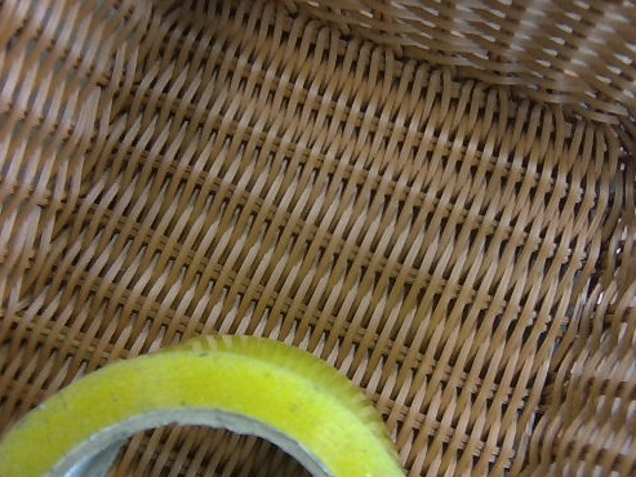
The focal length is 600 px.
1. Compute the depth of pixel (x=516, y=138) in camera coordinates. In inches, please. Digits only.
8.1
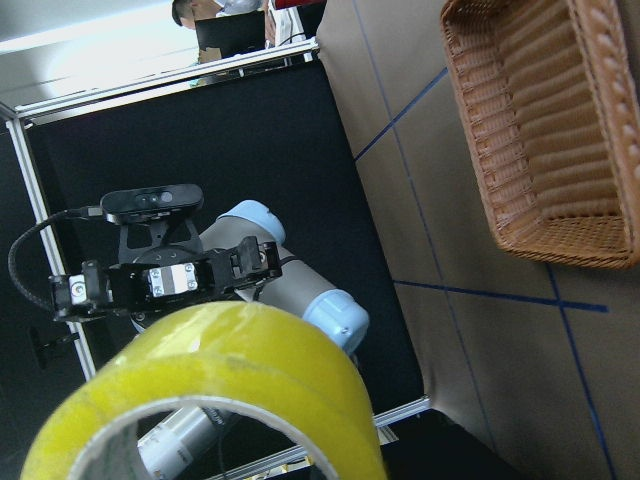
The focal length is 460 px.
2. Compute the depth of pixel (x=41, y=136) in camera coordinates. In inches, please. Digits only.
53.4
